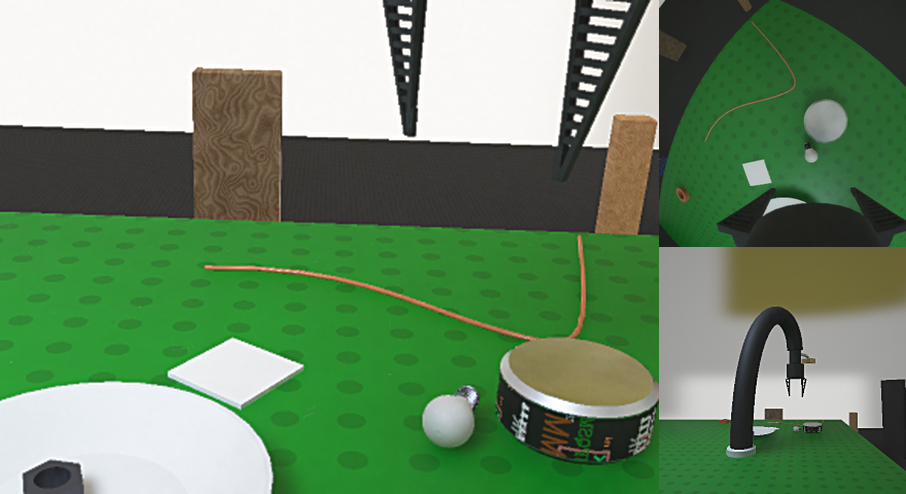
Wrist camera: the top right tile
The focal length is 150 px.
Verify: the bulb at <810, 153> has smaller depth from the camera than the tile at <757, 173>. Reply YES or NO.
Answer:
YES
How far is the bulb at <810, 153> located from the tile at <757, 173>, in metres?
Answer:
Just about 0.138 metres.
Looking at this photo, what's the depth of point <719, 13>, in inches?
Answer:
Point <719, 13> sits about 54.8 inches away.
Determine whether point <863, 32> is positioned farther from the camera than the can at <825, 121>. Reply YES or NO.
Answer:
YES
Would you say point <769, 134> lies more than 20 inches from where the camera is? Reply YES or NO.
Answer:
NO
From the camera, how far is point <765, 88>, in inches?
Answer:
About 12.7 inches.
